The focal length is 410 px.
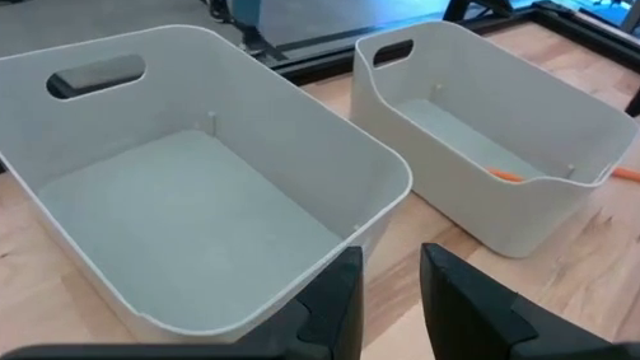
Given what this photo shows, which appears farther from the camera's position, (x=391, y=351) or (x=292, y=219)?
(x=292, y=219)

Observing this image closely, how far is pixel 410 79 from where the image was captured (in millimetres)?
387

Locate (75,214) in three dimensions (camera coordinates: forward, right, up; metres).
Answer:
(0.256, -0.145, -0.021)

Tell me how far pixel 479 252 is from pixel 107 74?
0.278m

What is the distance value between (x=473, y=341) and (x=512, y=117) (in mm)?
324

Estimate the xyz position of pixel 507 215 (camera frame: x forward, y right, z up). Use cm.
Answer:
(25.6, 12.0, -2.3)

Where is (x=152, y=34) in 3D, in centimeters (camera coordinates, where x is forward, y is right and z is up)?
(26.9, -10.5, 9.1)

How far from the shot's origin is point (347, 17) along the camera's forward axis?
266.1 cm

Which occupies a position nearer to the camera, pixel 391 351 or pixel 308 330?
pixel 308 330

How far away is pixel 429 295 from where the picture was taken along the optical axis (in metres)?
0.092

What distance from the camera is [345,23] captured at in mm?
2573

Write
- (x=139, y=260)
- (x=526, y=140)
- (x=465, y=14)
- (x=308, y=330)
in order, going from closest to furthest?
(x=308, y=330) < (x=139, y=260) < (x=526, y=140) < (x=465, y=14)

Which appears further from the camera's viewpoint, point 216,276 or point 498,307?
point 216,276

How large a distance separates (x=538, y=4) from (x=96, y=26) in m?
2.013

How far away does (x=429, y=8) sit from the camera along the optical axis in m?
2.989

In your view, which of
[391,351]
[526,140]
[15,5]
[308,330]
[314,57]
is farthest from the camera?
[15,5]

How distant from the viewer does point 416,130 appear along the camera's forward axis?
264 mm

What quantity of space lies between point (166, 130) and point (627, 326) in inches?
13.67

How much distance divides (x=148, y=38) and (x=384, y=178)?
0.570 ft

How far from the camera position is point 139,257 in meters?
0.241

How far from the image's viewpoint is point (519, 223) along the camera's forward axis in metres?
0.255

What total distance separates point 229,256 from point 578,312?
0.228 metres

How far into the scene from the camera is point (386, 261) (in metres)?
0.264
